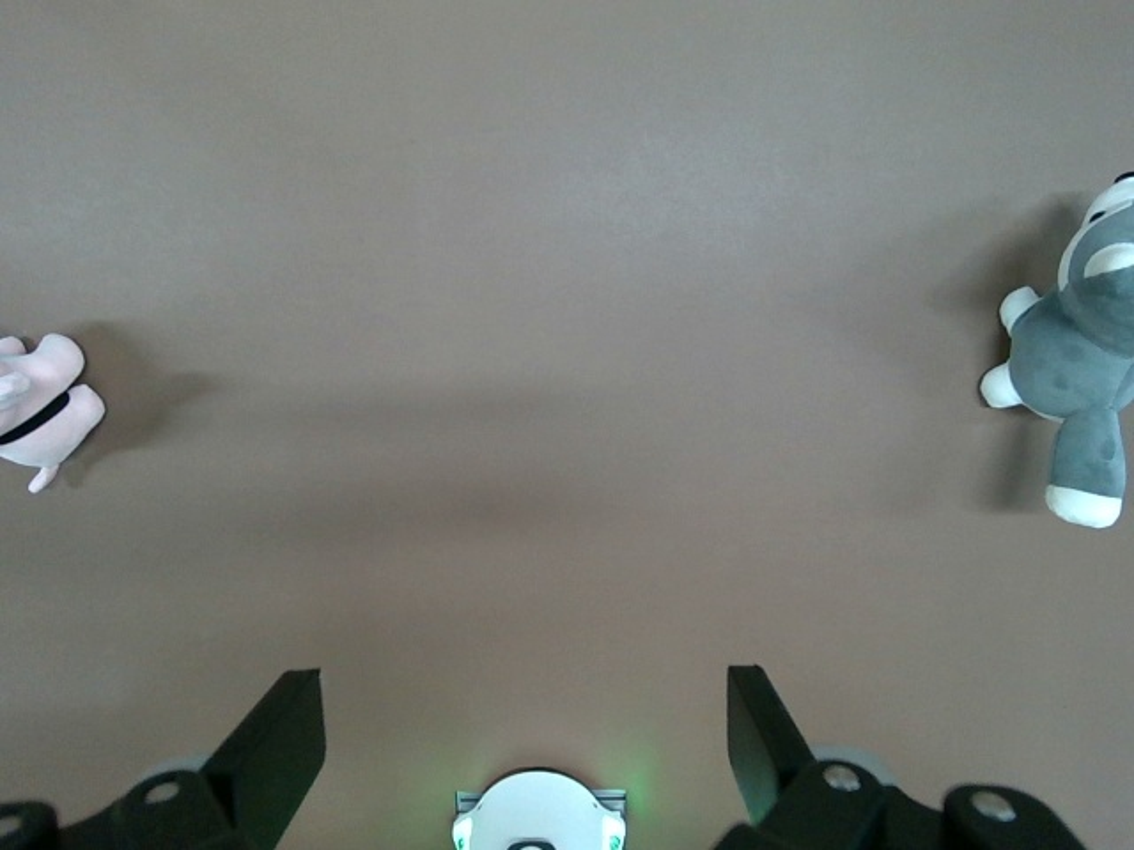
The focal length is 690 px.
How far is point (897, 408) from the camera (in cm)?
65.2
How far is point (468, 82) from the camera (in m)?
0.592
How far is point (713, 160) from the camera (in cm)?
60.5
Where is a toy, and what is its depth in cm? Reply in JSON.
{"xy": [48, 415], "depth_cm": 60.2}
